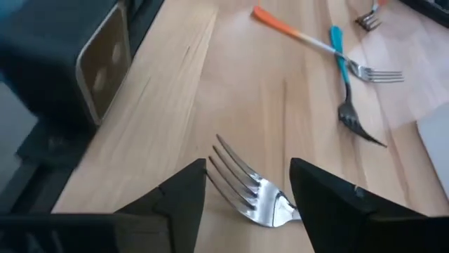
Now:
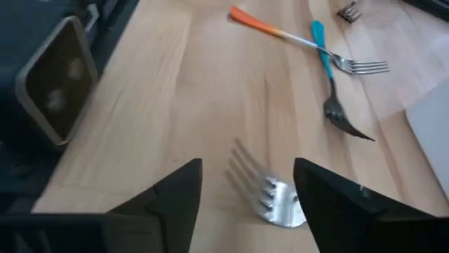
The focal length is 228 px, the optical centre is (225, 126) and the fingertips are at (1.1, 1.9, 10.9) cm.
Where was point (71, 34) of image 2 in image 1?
[119, 20]
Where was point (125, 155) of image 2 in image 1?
[151, 140]
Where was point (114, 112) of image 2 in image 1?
[143, 97]
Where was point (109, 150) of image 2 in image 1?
[137, 133]
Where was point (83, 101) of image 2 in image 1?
[118, 84]
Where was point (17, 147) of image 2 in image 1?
[59, 121]
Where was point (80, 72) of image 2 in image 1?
[119, 55]
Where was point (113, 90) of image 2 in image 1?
[142, 76]
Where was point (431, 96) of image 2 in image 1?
[442, 110]
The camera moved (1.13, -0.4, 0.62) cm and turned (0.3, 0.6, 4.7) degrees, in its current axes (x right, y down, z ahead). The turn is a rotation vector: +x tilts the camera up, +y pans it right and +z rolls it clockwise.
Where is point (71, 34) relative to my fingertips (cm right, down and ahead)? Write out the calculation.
Same point in image 1: (119, 20)
Lens distortion: small
Without the rotation = (119, 20) rotated by (-0.3, -0.6, -4.7) degrees = (108, 30)
Parallax in x = 108 - 71 = 37 px
Pixels from centre = 108 - 225 = -117 px
Depth = (focal length * move right - pixels from centre * move ahead) / parallax = (228 * 1.13 - (-117) * 0.62) / 37 = (257.64 - (-72.54)) / 37 = 330.18 / 37 = 8.9 cm
Right of the camera = (x - centre x) * depth / focal length = (71 - 225) * 8.9 / 228 = -6.0 cm
Down from the camera = (y - centre y) * depth / focal length = (34 - 126) * 8.9 / 228 = -3.6 cm
Offset = (right, down, depth) - fingertips = (-6.0, -3.6, 8.9) - (1.1, 1.9, 10.9) = (-7.1, -5.5, -2.0) cm
If I closed now, would that point be between the fingertips? no
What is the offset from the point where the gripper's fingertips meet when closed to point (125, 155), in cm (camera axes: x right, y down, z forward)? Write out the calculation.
Same point in image 1: (151, 140)
Lens distortion: small
Without the rotation = (151, 140) rotated by (-0.3, -0.6, -4.7) degrees = (150, 147)
Parallax in x = 150 - 125 = 25 px
Pixels from centre = 150 - 225 = -75 px
Depth = (focal length * move right - pixels from centre * move ahead) / parallax = (228 * 1.13 - (-75) * 0.62) / 25 = (257.64 - (-46.5)) / 25 = 304.14 / 25 = 12.2 cm
Right of the camera = (x - centre x) * depth / focal length = (125 - 225) * 12.2 / 228 = -5.4 cm
Down from the camera = (y - centre y) * depth / focal length = (155 - 126) * 12.2 / 228 = 1.6 cm
Offset = (right, down, depth) - fingertips = (-5.4, 1.6, 12.2) - (1.1, 1.9, 10.9) = (-6.5, -0.3, 1.3) cm
If I closed now, would that point be between the fingertips? no
